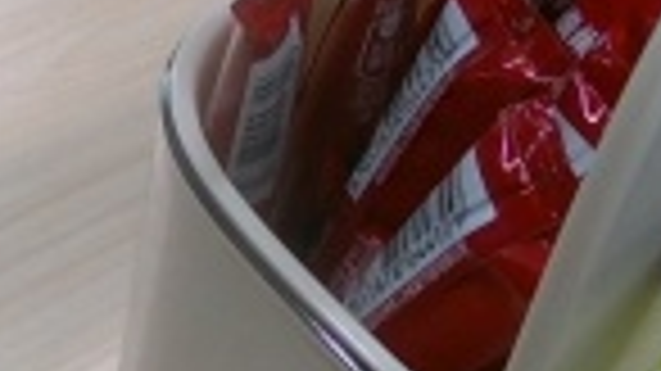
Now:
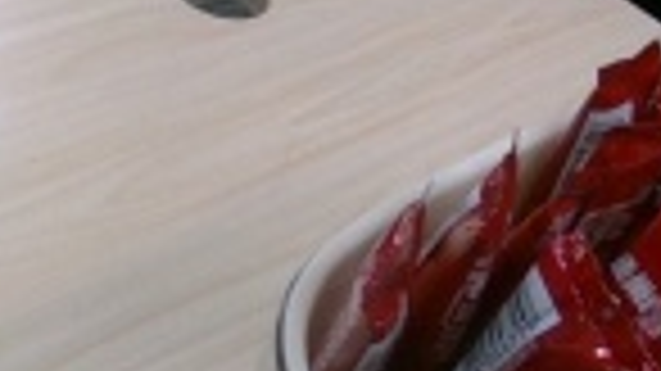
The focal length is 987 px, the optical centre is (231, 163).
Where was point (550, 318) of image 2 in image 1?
[468, 43]
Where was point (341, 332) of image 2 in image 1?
[225, 63]
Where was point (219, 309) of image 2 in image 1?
hidden
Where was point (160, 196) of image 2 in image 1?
[113, 57]
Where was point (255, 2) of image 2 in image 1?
out of view
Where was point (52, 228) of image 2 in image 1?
out of view
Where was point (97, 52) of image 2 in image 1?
out of view
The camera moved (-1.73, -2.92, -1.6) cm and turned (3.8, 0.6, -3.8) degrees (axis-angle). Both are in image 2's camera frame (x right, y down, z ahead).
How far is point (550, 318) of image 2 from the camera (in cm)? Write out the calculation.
Match in image 1: (468, 43)
Lens distortion: small
With the camera's turn undone = (468, 43) rotated by (-3.8, -0.6, 3.8) degrees = (461, 125)
Shift in y = 125 - 318 = -193 px
Pixels from centre = 125 - 163 = -38 px
Depth = (focal length * move down - pixels from centre * move ahead) / shift = (987 * (-2.92) - (-38) * (-1.6)) / (-193) = (-2882.04 - 60.8) / (-193) = -2942.84 / (-193) = 15.2 cm
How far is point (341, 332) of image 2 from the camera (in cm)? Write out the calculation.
Match in image 1: (225, 63)
Lens distortion: small
With the camera's turn undone = (225, 63) rotated by (-3.8, -0.6, 3.8) degrees = (219, 128)
Shift in y = 128 - 332 = -204 px
Pixels from centre = 128 - 163 = -35 px
Depth = (focal length * move down - pixels from centre * move ahead) / shift = (987 * (-2.92) - (-35) * (-1.6)) / (-204) = (-2882.04 - 56) / (-204) = -2938.04 / (-204) = 14.4 cm
